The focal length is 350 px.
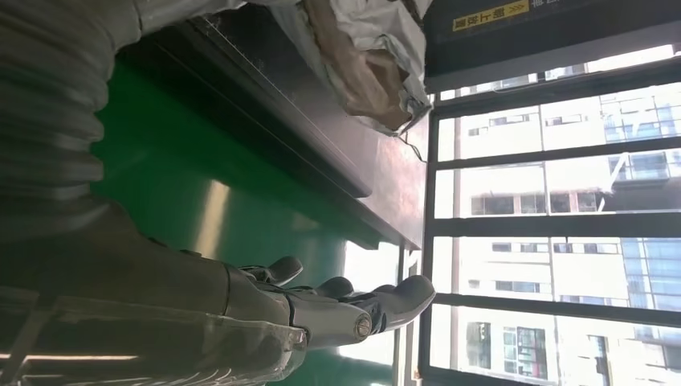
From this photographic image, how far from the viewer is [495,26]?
42.0cm

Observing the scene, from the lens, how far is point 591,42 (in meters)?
0.362

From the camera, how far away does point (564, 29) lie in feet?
1.241

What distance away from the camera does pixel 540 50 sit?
38.5 centimetres

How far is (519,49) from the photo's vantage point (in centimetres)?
39.6

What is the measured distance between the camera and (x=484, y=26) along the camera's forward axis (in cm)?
42.7

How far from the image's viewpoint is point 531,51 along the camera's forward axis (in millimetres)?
390

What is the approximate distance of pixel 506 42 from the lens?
1.337ft
